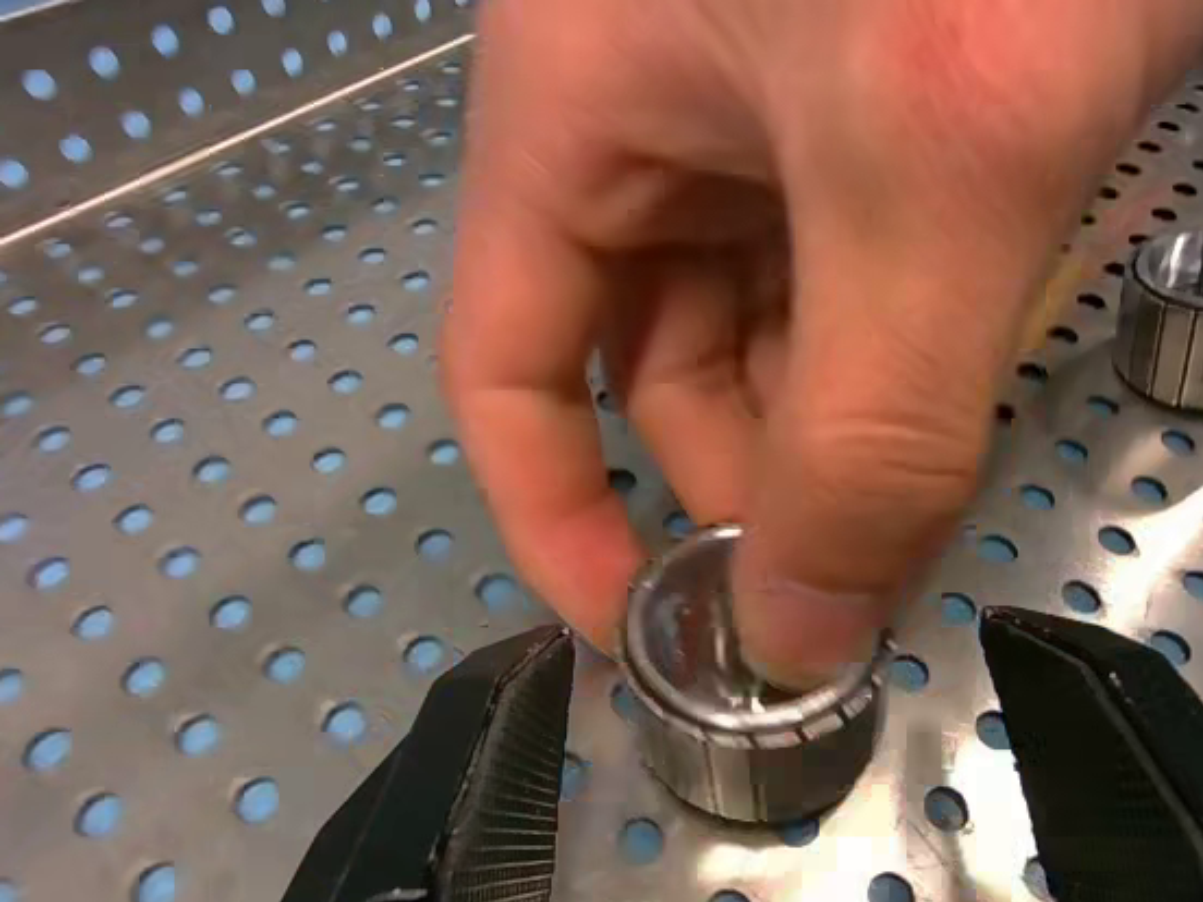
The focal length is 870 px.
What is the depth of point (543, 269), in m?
0.112
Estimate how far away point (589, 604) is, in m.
0.134
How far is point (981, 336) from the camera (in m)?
0.073
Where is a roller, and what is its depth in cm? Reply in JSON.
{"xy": [752, 698], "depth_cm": 11.2}
